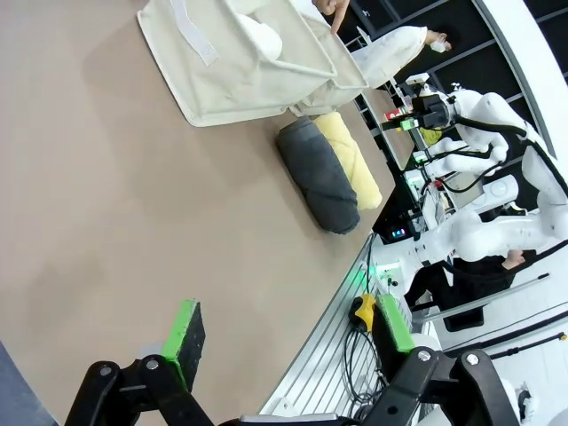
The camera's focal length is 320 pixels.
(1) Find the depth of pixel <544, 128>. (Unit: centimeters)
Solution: 281 centimeters
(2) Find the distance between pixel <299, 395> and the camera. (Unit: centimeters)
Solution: 56 centimeters
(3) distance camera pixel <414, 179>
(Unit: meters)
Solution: 2.14 meters
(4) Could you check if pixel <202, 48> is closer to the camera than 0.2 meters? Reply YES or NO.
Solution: NO
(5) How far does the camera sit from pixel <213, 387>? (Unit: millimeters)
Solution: 282 millimeters
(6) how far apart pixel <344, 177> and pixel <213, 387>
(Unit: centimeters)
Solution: 39 centimeters
